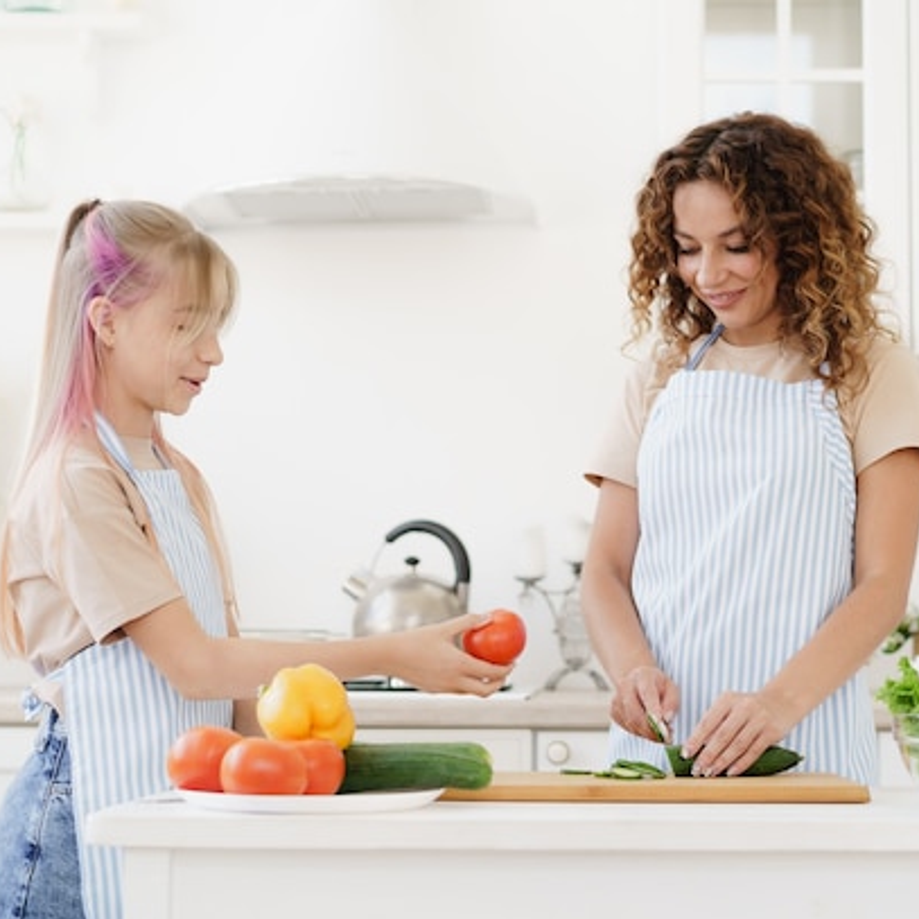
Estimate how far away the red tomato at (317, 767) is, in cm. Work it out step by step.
Opposite edges: (318, 739), (318, 796)
Physical size ~ 4.4 cm
Size in the image = 796 - 739 = 57 px
Focal length ~ 1780 px
Distance = focal length * physical size / size in the image = 1780 * 4.4 / 57 = 137.4 cm
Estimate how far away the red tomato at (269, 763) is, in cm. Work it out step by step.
Opposite edges: (219, 767), (307, 767)
Physical size ~ 6.6 cm
Size in the image = 307 - 219 = 88 px
Distance = focal length * physical size / size in the image = 1780 * 6.6 / 88 = 133.5 cm
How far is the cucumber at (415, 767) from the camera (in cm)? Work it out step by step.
Opposite edges: (345, 768), (492, 763)
Physical size ~ 11.8 cm
Size in the image = sqrt((492 - 345)**2 + (768 - 763)**2) = 147 px
Distance = focal length * physical size / size in the image = 1780 * 11.8 / 147 = 142.9 cm
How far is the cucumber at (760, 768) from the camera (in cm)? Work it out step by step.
Opposite edges: (666, 760), (801, 762)
Physical size ~ 12.5 cm
Size in the image = sqrt((801 - 666)**2 + (762 - 760)**2) = 135 px
Distance = focal length * physical size / size in the image = 1780 * 12.5 / 135 = 164.8 cm
